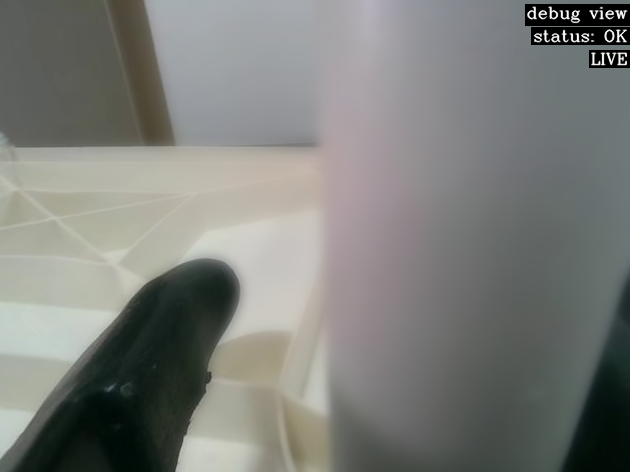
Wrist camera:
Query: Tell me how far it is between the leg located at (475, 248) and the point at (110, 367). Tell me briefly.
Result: I get 56mm.
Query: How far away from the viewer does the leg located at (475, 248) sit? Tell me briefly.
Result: Approximately 58mm.
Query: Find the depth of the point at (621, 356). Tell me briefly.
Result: Looks like 62mm.
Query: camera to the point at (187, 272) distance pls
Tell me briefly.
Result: 85mm from the camera.
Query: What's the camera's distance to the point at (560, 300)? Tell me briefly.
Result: Approximately 61mm.
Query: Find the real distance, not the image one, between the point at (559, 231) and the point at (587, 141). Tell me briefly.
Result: 13mm
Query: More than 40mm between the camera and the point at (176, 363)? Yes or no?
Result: Yes.
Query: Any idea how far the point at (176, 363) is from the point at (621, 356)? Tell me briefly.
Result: Approximately 71mm.
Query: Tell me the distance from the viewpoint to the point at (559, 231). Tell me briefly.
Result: I'd estimate 57mm.
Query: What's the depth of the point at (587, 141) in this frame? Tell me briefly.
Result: 52mm.
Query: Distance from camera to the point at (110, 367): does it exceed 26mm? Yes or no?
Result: Yes.
